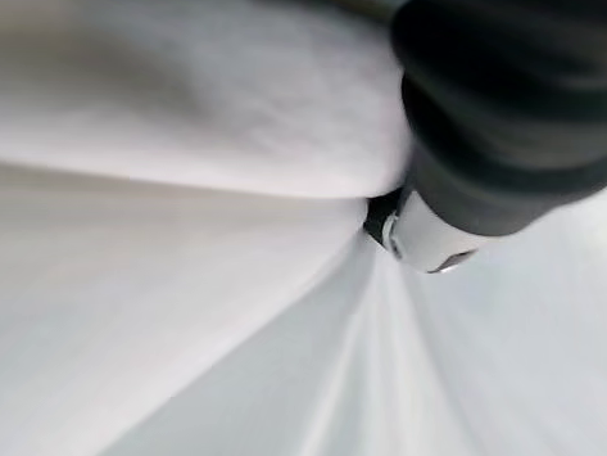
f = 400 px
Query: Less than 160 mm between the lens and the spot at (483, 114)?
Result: Yep
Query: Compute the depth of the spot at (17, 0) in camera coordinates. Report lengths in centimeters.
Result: Around 11.0 cm
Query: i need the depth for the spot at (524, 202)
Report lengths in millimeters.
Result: Around 108 mm
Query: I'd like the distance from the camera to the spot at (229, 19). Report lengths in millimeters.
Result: Around 107 mm
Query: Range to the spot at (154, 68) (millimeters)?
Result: Around 113 mm
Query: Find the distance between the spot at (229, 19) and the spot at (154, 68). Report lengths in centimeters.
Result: Around 2.5 cm
